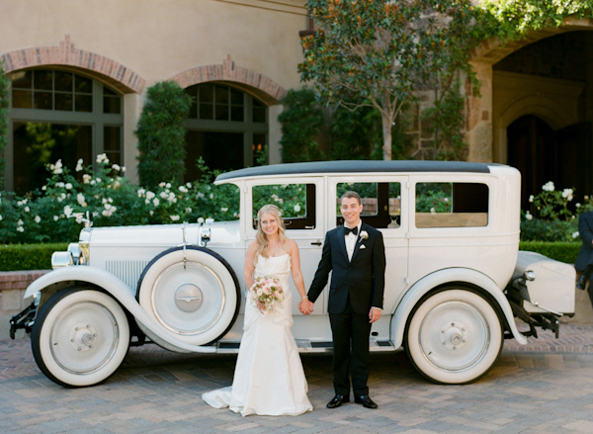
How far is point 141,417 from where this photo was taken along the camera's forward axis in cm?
508

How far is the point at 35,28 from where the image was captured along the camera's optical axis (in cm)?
1098

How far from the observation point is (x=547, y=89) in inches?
616

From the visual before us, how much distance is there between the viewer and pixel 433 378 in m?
5.97

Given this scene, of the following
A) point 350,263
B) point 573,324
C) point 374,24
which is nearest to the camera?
point 350,263

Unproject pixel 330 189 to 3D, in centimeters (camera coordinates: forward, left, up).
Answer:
(596, -28, 23)

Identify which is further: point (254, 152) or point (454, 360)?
point (254, 152)

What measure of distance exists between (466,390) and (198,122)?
8.38 m

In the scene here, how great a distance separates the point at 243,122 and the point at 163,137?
2.01 meters

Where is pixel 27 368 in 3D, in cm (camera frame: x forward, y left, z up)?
(650, 240, -135)

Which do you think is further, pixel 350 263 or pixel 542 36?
pixel 542 36

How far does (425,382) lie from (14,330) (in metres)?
3.45

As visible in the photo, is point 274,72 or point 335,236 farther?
point 274,72

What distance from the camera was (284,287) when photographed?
5504mm

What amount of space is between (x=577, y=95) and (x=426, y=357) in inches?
478

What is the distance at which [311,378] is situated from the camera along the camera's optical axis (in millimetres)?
6324

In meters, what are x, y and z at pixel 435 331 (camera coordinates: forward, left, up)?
(6.02, -1.15, -0.95)

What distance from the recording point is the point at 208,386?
601cm

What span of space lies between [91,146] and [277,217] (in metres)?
7.38

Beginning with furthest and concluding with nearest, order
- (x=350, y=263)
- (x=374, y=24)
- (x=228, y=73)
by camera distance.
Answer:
(x=228, y=73)
(x=374, y=24)
(x=350, y=263)

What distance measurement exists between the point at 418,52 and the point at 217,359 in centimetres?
622

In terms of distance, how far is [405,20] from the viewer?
11172 mm

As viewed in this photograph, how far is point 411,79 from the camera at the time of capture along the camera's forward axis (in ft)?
37.8
